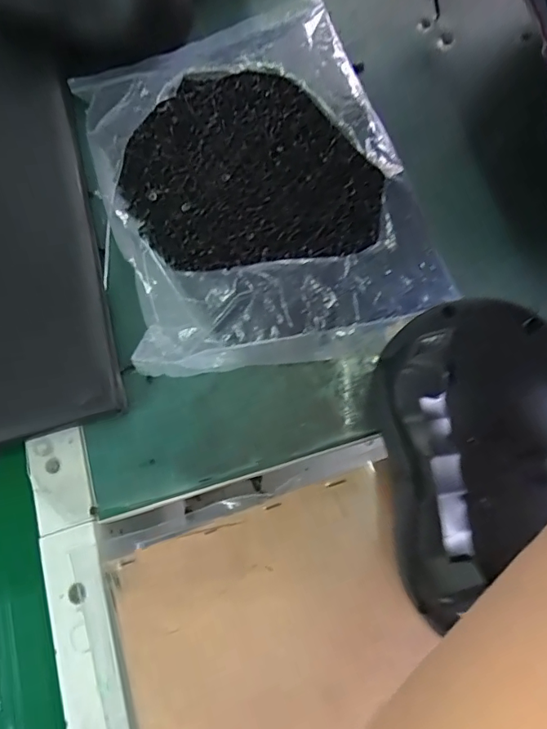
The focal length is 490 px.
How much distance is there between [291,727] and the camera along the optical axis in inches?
11.32

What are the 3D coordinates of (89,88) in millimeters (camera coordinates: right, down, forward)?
(-149, -223, 390)

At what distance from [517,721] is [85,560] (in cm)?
26.3

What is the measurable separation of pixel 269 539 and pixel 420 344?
156 millimetres

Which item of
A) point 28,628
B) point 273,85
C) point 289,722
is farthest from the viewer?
point 273,85

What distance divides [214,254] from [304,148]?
110 mm

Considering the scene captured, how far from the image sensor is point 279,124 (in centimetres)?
38.1

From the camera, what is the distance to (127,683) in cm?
30.6

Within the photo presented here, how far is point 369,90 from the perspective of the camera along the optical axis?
0.40 meters

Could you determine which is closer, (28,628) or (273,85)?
(28,628)

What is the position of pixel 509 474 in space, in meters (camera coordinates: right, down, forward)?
(0.127, 0.059, 0.269)

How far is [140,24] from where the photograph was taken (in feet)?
1.34

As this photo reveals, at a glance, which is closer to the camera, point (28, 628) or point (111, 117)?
point (28, 628)

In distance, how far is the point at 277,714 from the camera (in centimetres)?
29.2

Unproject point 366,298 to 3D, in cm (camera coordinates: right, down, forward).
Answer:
(6.3, -4.5, 33.4)

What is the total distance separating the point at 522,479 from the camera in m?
0.27

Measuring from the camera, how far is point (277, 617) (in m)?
0.31

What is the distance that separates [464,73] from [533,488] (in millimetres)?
330

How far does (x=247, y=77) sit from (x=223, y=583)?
373mm

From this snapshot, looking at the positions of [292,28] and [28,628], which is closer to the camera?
[28,628]

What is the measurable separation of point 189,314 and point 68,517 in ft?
0.53

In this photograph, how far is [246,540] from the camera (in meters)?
0.32

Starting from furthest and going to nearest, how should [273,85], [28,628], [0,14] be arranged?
[0,14]
[273,85]
[28,628]
